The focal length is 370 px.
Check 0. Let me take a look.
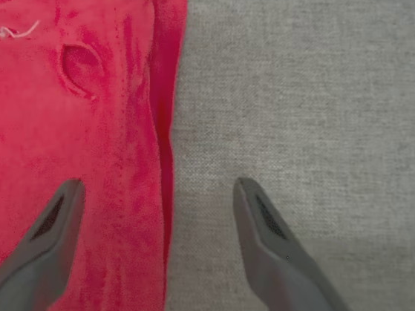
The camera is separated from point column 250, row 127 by 0.135 m.
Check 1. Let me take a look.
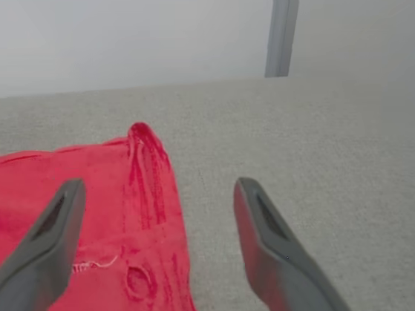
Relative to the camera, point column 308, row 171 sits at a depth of 0.302 m.
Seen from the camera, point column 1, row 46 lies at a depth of 0.530 m.
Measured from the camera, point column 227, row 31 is 0.601 m away.
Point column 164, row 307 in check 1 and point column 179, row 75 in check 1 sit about 0.487 m from each other.
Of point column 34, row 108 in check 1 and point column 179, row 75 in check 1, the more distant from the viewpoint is point column 179, row 75 in check 1.
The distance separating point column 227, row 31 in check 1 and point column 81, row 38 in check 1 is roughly 0.241 m.
